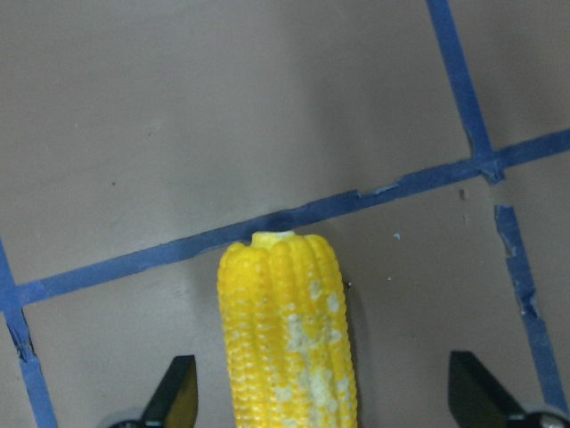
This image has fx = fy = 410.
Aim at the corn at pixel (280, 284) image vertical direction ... up
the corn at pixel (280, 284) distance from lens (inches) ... 6
